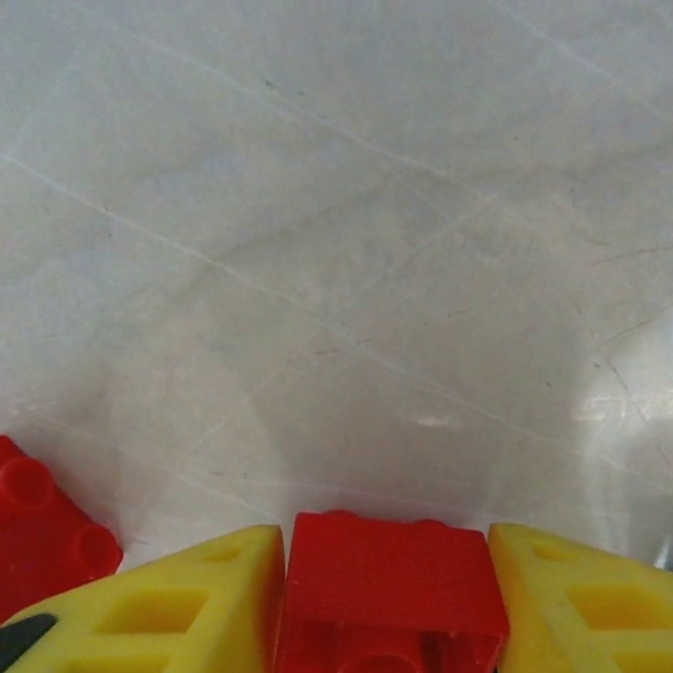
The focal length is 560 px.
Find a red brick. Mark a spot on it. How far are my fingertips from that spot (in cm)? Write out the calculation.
Where the fingertips would meet: pixel (384, 555), depth ≈ 9.3 cm
Red brick: pixel (391, 585), depth ≈ 8.1 cm
Ahead = object depth - fingertip depth = 8.1 - 9.3 = -1.2 cm
Right of the fingertips ≈ 0.1 cm
Down from the fingertips ≈ 0.0 cm
Total distance = √(ahead² + right² + down²) = √((-1.2)² + 0.1² + 0.0²) = 1.2 cm
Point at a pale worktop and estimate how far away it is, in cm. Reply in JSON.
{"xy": [388, 214], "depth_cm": 7.7}
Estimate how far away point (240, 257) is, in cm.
7.9
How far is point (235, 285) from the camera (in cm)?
8.1
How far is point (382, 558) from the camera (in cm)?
8.6
